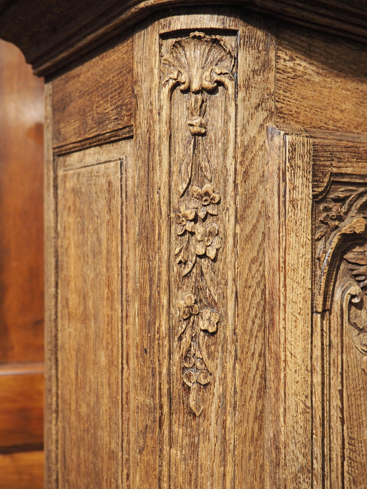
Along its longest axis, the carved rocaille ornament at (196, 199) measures 29.9cm.
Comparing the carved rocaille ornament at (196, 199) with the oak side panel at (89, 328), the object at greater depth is the oak side panel.
